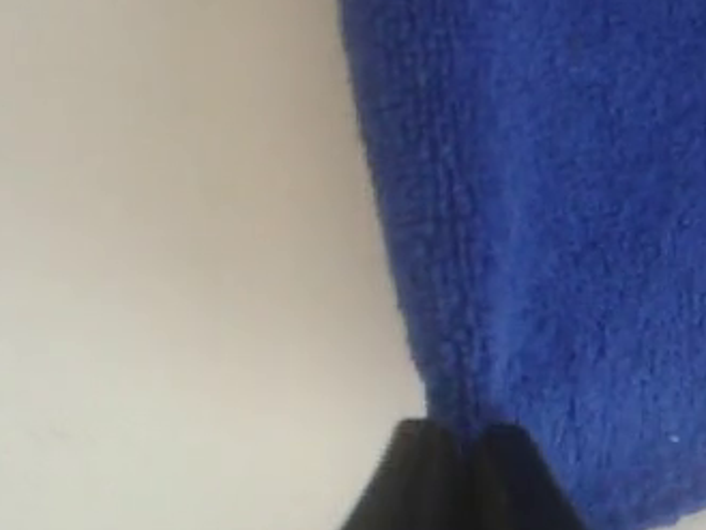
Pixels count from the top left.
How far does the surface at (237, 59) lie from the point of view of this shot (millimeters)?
around 154mm
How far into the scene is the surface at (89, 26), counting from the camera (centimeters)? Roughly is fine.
around 15cm
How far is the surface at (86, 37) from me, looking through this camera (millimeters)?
around 153mm
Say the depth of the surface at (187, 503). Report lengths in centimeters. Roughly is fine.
around 16cm
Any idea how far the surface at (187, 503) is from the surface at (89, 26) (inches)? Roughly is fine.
around 3in
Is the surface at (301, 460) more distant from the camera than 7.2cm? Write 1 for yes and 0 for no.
1
